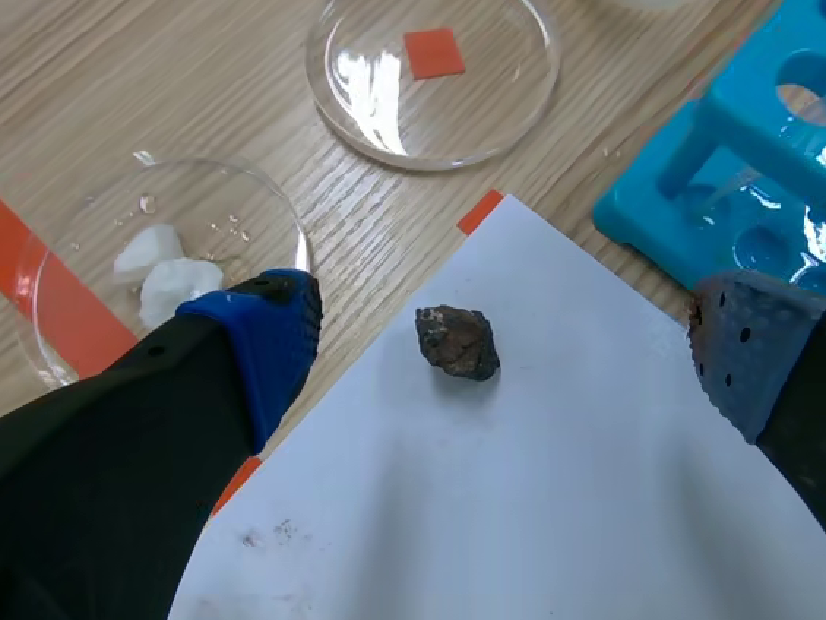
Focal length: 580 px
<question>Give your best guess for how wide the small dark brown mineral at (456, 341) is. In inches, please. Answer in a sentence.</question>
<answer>The span of the small dark brown mineral at (456, 341) from edge to edge is 0.8 in.</answer>
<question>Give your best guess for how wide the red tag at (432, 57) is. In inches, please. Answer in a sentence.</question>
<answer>The span of the red tag at (432, 57) from edge to edge is 0.8 in.</answer>
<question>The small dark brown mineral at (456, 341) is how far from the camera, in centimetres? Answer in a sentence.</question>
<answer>The small dark brown mineral at (456, 341) lies at roughly 16.1 cm from the camera.</answer>
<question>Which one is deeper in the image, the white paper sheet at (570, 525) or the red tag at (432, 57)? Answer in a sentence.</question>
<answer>Between the white paper sheet at (570, 525) and the red tag at (432, 57), the one that lies farther from the camera is the red tag.</answer>
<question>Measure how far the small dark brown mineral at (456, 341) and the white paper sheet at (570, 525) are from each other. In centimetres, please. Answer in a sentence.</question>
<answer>Measured point to point, the small dark brown mineral at (456, 341) and the white paper sheet at (570, 525) are 6.4 cm apart.</answer>
